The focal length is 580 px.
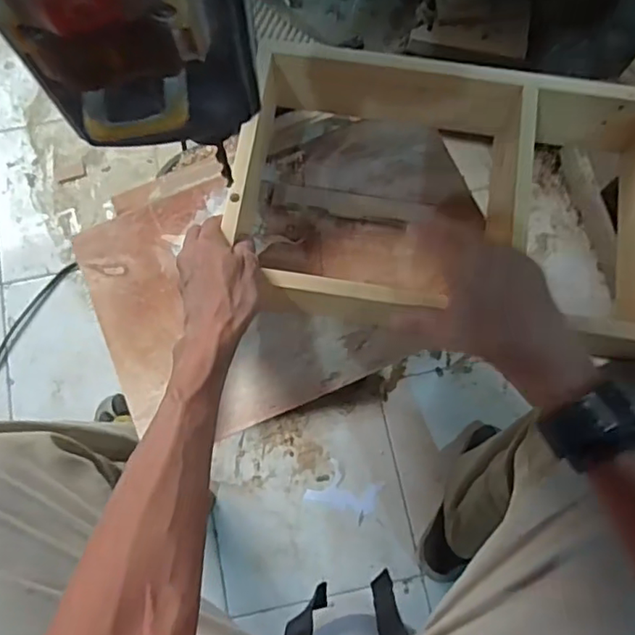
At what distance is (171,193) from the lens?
0.588 meters

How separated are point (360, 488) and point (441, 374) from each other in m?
0.225

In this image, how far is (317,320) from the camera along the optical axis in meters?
0.550

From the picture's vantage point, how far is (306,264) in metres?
0.560

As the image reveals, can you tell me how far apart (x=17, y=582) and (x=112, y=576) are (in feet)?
0.505

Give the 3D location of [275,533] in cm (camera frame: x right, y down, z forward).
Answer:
(-6.4, 33.0, 89.3)

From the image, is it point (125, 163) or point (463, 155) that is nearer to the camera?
point (463, 155)

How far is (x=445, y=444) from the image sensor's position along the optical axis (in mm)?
927

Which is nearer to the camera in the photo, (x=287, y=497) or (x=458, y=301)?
(x=458, y=301)

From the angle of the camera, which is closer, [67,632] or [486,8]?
[67,632]

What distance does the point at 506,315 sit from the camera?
0.388m

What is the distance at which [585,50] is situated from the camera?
41.36 inches

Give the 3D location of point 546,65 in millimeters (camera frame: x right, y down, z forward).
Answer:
(429, -471, 1079)

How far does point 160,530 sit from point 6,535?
0.556 ft

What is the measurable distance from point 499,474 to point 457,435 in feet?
0.939

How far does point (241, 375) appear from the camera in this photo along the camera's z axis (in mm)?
546

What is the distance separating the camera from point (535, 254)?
1.018 meters

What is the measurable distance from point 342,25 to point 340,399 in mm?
723

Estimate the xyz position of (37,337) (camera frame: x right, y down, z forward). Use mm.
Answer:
(-471, 33, 966)

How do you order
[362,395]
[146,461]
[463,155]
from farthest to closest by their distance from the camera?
[362,395] > [463,155] > [146,461]

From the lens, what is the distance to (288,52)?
524 mm

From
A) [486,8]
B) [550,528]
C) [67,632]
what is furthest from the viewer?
[486,8]

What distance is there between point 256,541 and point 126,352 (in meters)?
0.474
